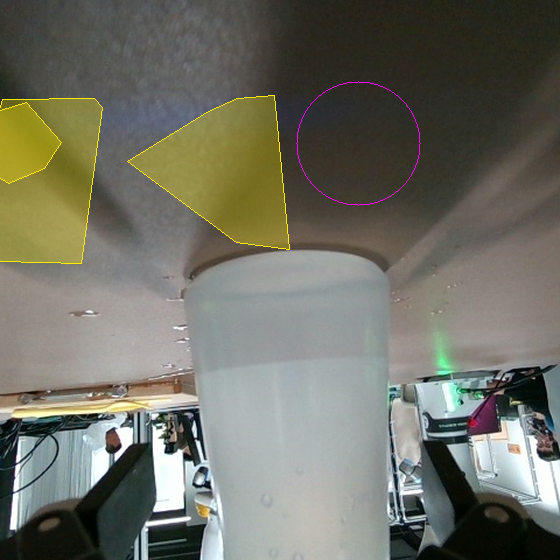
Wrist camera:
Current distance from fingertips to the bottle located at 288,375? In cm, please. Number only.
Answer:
4.8
